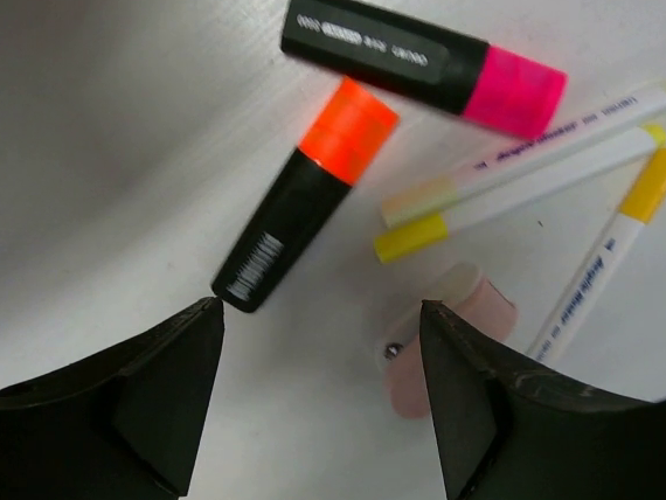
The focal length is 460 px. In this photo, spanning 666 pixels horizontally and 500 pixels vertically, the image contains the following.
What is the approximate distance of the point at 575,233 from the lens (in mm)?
199

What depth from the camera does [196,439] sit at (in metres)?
0.123

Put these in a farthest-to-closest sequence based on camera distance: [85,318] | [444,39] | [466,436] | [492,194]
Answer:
[85,318] → [492,194] → [444,39] → [466,436]

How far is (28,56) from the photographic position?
0.591 ft

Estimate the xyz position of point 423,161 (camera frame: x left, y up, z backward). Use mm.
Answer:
(-37, 36, -190)

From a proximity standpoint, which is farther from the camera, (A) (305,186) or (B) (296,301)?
(B) (296,301)

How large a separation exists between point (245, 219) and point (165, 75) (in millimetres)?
65

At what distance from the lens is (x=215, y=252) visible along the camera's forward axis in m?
0.204

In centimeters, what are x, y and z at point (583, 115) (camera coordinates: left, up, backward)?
(-10.1, 5.4, -18.3)

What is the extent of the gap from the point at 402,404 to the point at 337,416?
0.059 m

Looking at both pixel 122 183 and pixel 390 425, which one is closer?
pixel 122 183

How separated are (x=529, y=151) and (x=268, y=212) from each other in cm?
10.8

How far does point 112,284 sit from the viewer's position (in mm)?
209

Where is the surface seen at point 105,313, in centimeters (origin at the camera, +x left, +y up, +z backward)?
(10.6, -3.0, -21.3)

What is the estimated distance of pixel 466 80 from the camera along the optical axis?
0.544ft

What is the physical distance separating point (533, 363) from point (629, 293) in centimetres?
15.0

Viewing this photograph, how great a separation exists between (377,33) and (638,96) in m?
0.108

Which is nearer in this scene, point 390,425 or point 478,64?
point 478,64

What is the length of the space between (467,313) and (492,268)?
3.5cm

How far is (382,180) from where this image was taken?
19.3 centimetres

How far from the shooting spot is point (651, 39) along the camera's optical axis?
174 millimetres

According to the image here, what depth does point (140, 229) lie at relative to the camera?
0.201m

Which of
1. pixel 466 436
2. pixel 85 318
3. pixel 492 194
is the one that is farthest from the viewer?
pixel 85 318
